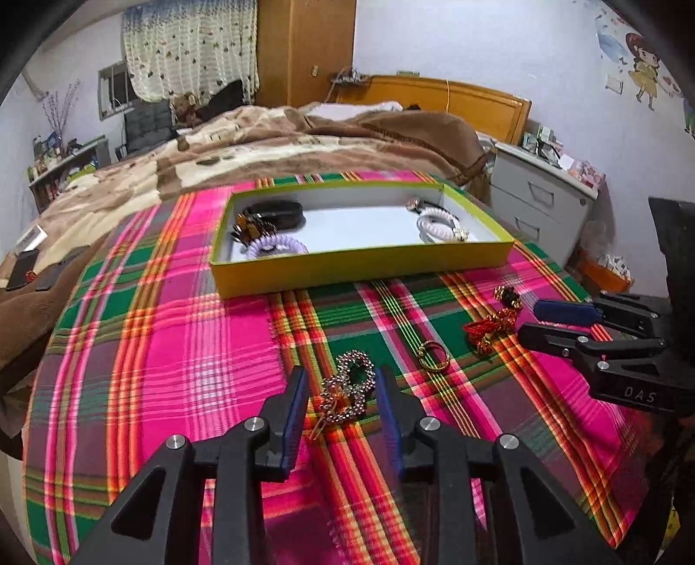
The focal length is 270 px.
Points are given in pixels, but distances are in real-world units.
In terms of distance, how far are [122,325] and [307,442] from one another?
180 millimetres

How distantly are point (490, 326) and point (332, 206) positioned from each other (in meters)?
0.23

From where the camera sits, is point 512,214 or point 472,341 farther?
point 512,214

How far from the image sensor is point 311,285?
206 millimetres

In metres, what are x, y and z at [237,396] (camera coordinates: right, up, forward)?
(-0.062, -0.054, 0.140)

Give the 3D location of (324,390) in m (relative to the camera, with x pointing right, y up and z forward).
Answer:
(-0.011, -0.047, 0.139)

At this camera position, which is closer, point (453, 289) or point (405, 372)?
point (405, 372)

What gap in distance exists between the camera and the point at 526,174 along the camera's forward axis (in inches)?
26.64

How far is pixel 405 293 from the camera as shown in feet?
0.69

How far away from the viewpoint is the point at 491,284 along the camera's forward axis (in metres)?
0.23

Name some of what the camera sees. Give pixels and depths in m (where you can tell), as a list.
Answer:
- black band (278, 210)
- rhinestone brooch (348, 387): 0.140 m
- red cord bracelet (491, 326)
- gold ring (433, 356)
- yellow tray (360, 265): 0.204 m
- purple coil tie (278, 242)

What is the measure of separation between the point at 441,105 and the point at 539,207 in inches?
34.90

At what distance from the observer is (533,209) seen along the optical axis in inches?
28.05

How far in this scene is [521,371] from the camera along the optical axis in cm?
15.9

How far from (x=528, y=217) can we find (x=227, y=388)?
3.279 feet

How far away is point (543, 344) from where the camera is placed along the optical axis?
0.447 ft

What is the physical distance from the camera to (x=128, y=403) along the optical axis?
0.400 feet

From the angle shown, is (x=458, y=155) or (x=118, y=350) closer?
(x=118, y=350)
